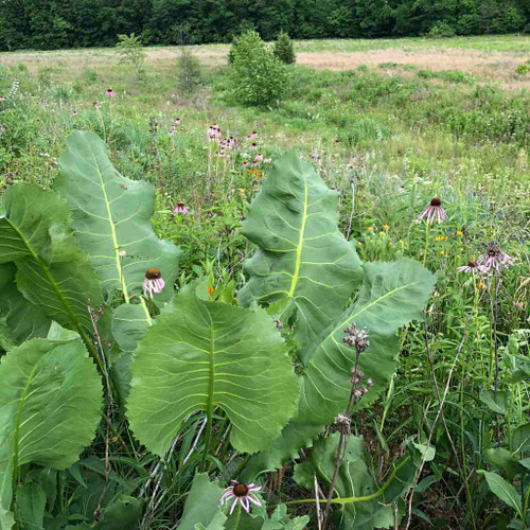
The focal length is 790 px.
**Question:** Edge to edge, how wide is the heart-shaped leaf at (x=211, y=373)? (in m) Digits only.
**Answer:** 0.3

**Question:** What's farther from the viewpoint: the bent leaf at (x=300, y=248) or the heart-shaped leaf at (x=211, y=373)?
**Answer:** bent leaf

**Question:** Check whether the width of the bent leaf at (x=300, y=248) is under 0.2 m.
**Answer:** no

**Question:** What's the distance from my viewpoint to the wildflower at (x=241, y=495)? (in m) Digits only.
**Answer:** 1.4

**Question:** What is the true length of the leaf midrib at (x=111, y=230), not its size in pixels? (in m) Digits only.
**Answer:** 0.4

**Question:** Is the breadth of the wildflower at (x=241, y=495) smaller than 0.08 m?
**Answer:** yes

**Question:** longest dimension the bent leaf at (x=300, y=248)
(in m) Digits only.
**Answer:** 0.4

